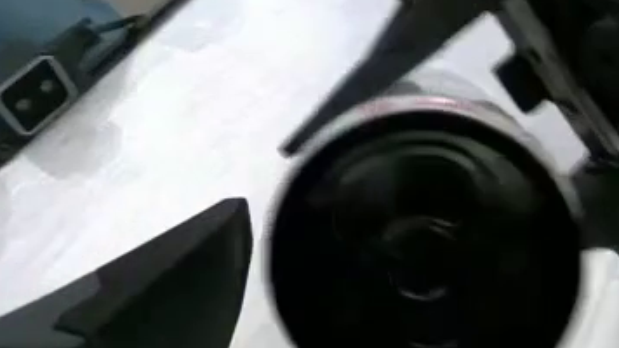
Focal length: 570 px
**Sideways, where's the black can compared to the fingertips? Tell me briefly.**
Probably 0.4 centimetres left.

